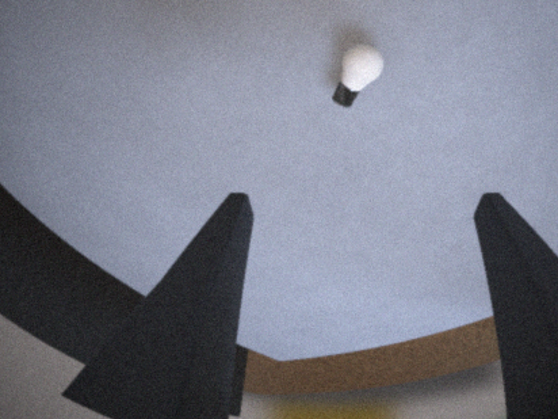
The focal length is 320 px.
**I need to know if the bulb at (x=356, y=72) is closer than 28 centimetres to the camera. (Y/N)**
Y

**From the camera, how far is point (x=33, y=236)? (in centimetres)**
40.7

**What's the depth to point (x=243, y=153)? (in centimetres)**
21.2

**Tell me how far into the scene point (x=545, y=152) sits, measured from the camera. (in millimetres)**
171

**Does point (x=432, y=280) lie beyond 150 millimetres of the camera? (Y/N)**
Y

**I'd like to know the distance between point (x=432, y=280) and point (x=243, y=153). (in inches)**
9.3

